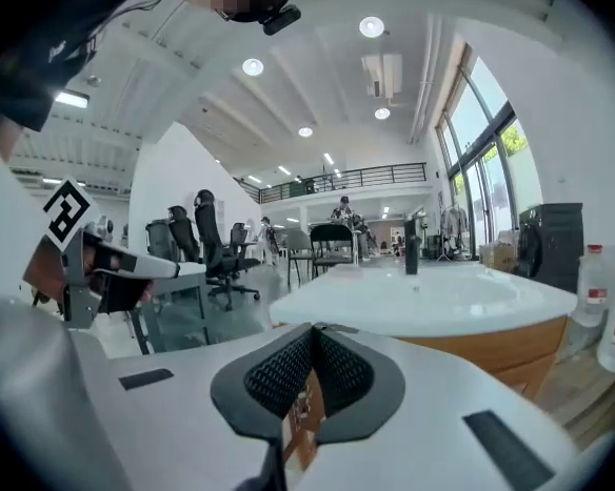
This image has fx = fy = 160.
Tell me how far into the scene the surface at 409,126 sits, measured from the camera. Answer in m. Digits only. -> 4.68
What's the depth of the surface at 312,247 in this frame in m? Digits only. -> 1.69
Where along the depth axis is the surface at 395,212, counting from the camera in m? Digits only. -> 6.10
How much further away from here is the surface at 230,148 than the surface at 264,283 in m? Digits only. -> 4.14
